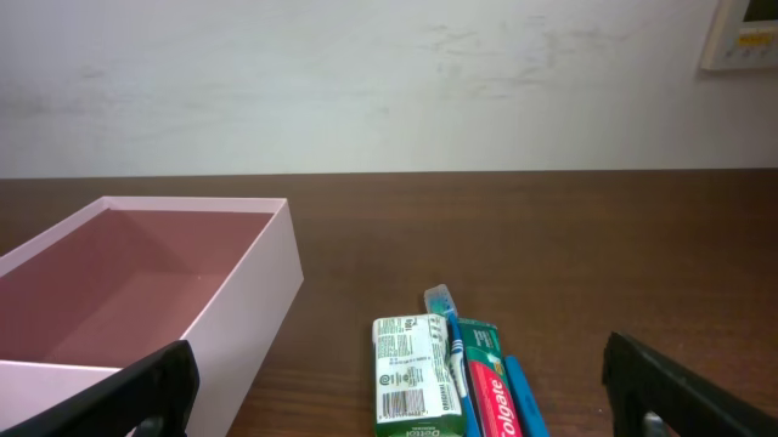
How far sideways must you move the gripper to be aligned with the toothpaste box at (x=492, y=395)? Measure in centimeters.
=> Right: 7.0 cm.
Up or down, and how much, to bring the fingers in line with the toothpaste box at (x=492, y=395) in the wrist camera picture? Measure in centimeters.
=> Down: 14.1 cm.
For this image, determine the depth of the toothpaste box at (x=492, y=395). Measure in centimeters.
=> 25.7 cm.
